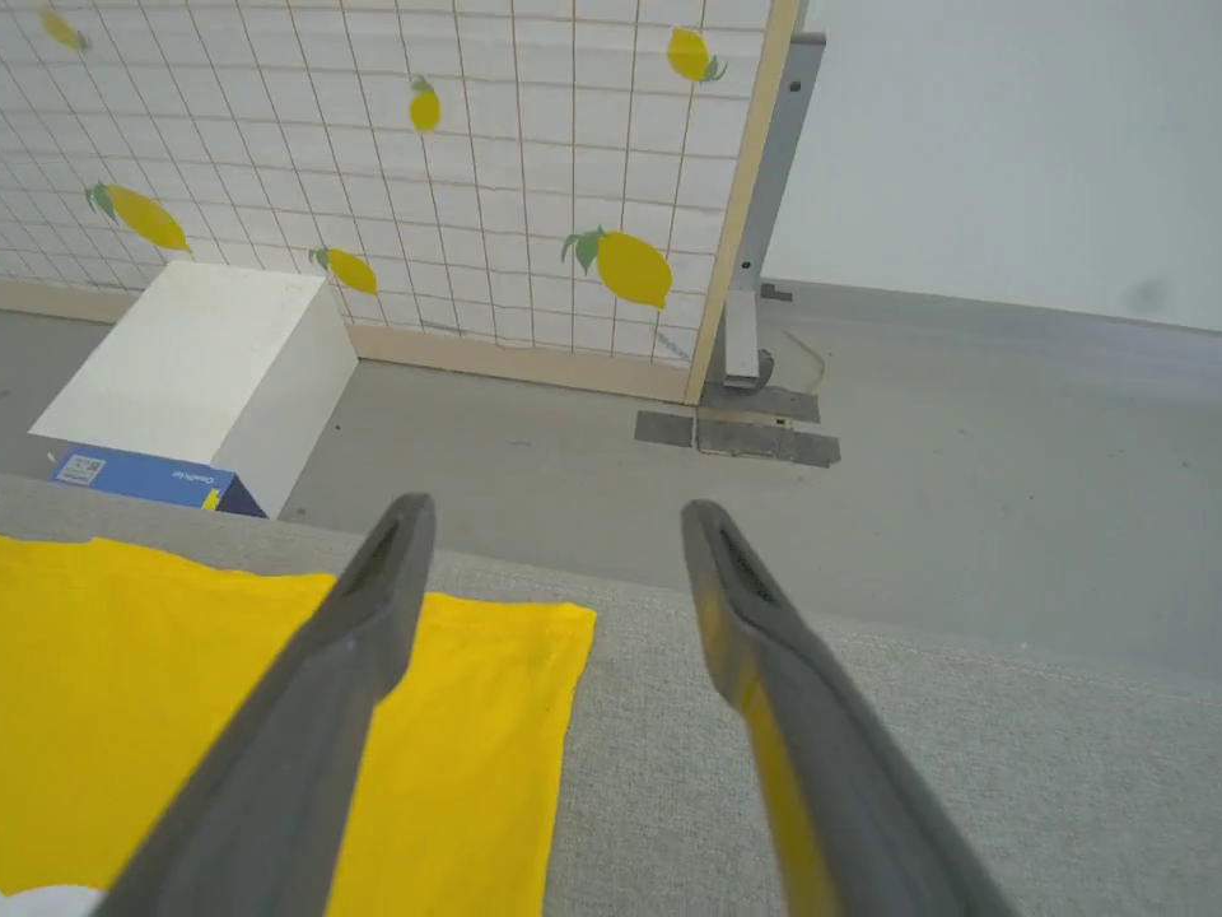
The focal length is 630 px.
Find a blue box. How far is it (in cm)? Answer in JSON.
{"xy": [143, 479], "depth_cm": 60.3}
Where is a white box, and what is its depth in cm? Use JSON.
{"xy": [205, 364], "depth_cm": 68.7}
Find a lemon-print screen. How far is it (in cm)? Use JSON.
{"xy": [358, 164], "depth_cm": 63.3}
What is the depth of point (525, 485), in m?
0.755
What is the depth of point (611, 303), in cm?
71.0
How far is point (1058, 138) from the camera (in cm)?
64.2
